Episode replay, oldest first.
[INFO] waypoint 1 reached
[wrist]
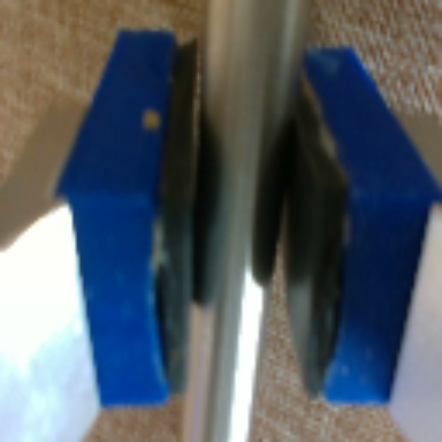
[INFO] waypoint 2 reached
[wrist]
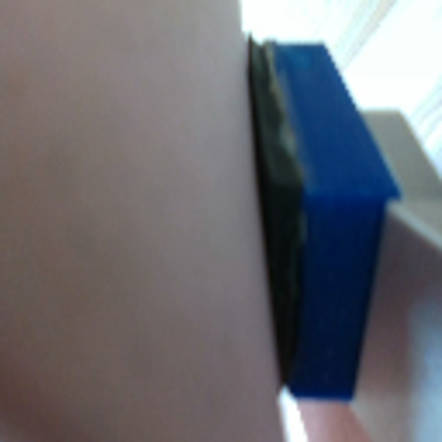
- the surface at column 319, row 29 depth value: 39.0 cm
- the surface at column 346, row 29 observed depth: 39.2 cm
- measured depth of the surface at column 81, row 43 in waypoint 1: 37.4 cm
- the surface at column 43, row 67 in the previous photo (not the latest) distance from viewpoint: 40.3 cm
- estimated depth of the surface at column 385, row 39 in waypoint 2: 39.8 cm
